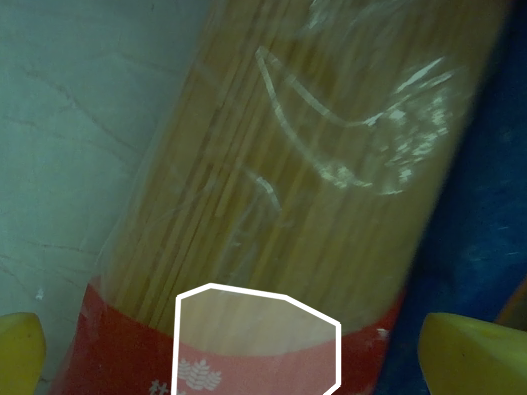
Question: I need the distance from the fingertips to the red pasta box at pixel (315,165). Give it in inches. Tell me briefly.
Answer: Estimated at 2 inches.

